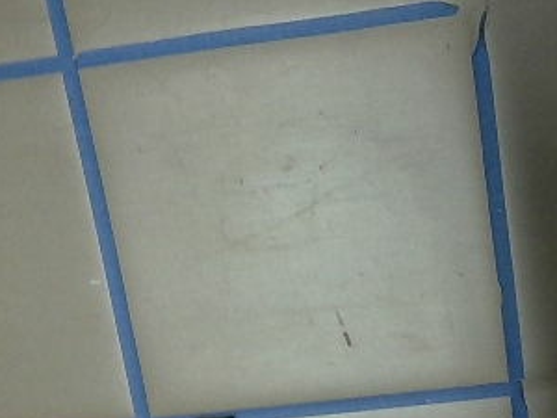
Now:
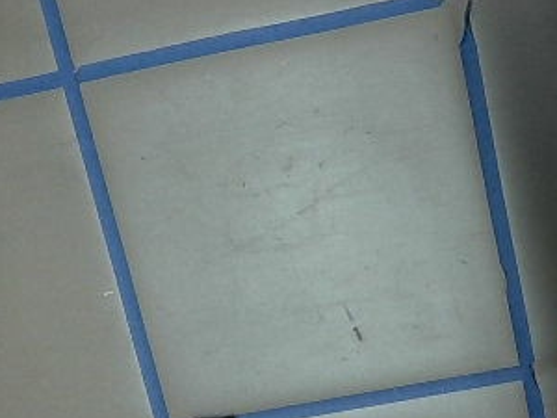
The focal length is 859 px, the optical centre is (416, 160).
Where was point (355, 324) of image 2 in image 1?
[345, 329]
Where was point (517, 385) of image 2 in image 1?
[504, 400]
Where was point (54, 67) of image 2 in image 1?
[53, 51]
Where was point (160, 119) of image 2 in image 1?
[159, 110]
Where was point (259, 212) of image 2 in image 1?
[254, 211]
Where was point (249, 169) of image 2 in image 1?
[248, 167]
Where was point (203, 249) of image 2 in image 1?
[195, 245]
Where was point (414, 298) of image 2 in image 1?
[408, 307]
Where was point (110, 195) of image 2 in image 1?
[103, 184]
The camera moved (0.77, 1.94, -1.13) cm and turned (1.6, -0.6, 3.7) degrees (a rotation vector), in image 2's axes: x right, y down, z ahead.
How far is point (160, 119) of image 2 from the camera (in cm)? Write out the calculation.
In image 1: (159, 110)
Lens distortion: small
With the camera's turn undone = (159, 110) rotated by (-1.6, 0.6, -3.7) degrees = (167, 150)
Shift in y = 150 − 119 = 31 px
Pixels from centre = 150 − 160 = -10 px
Depth = (focal length × move down − pixels from centre × move ahead) ÷ shift = (859 × 1.94 − (-10) × (-1.13)) ÷ 31 = (1666.46 − 11.3) ÷ 31 = 1655.16 ÷ 31 = 53.4 cm
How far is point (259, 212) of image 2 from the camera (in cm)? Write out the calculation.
In image 1: (254, 211)
Lens distortion: small
With the camera's turn undone = (254, 211) rotated by (-1.6, 0.6, -3.7) degrees = (267, 245)
Shift in y = 245 − 212 = 33 px
Pixels from centre = 245 − 160 = 85 px
Depth = (focal length × move down − pixels from centre × move ahead) ÷ shift = (859 × 1.94 − 85 × (-1.13)) ÷ 33 = (1666.46 − (-96.05)) ÷ 33 = 1762.51 ÷ 33 = 53.4 cm
